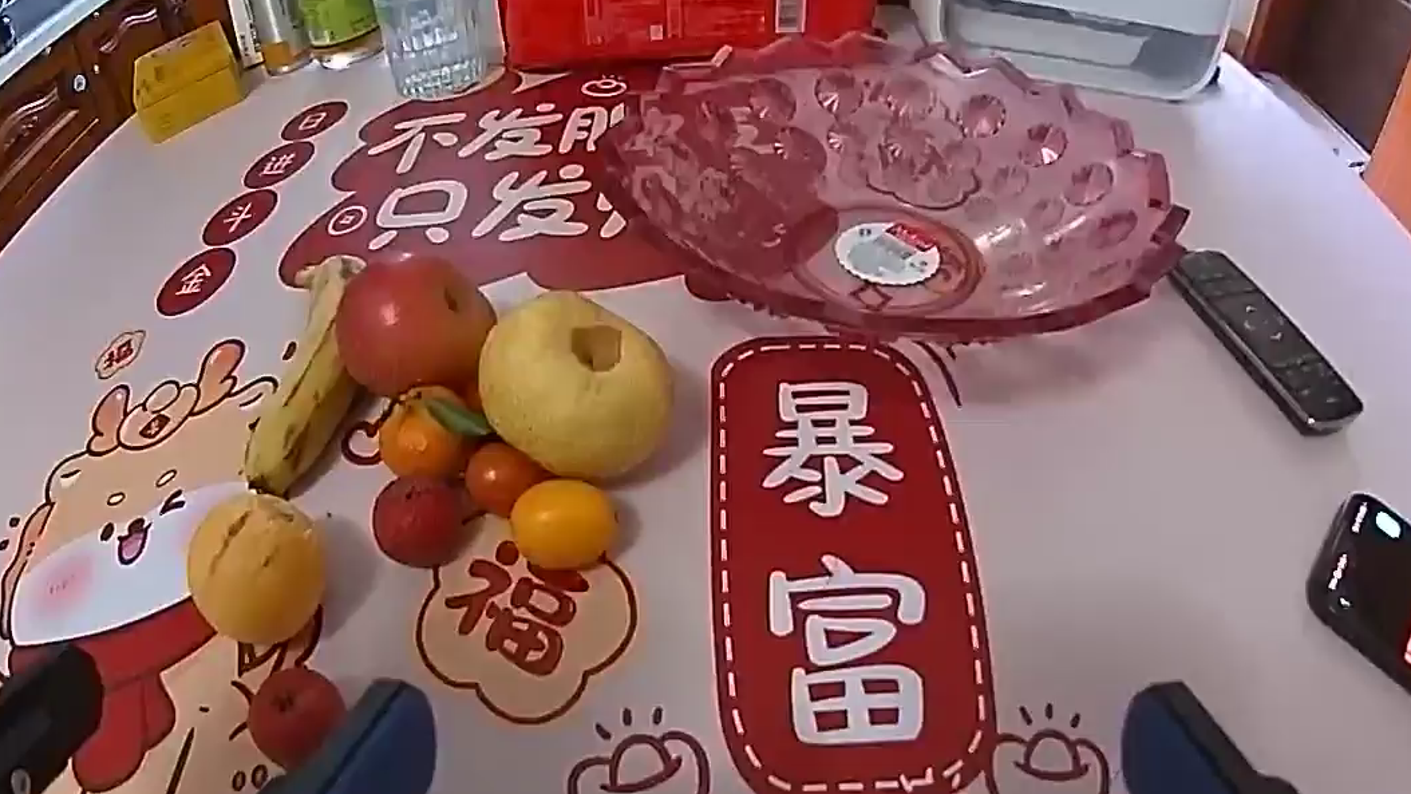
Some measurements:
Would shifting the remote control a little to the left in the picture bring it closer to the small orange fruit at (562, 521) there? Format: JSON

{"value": "yes"}

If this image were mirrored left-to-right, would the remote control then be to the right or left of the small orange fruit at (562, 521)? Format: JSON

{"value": "left"}

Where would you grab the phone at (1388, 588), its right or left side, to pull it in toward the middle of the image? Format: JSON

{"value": "left"}

